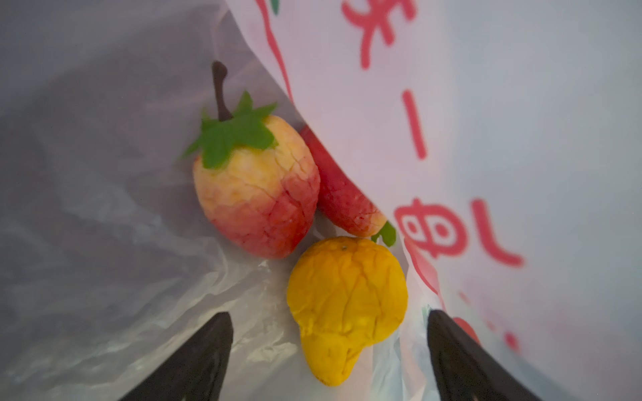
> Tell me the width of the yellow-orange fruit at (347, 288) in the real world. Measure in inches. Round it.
3 inches
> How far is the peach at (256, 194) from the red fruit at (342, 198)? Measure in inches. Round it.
2 inches
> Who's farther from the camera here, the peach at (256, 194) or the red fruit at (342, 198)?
the red fruit
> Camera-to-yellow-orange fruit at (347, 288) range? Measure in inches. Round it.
4 inches
